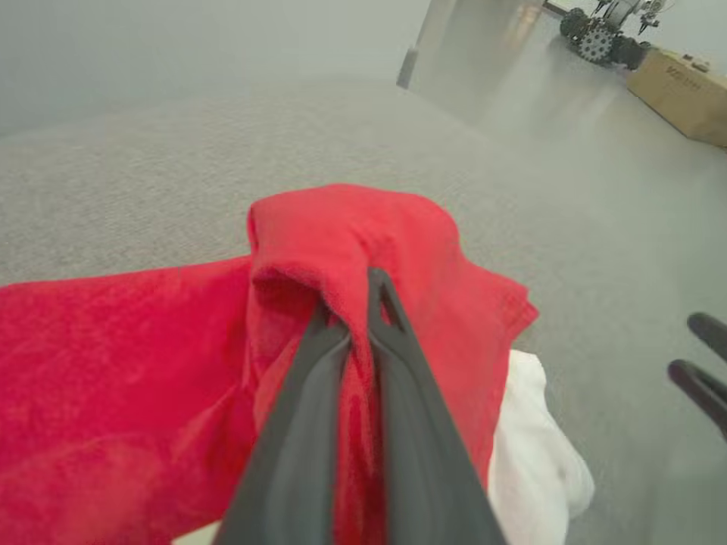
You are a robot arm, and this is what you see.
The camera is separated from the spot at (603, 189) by 1.282 meters.
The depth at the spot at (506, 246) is 0.317 meters.
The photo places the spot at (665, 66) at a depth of 1.969 meters.
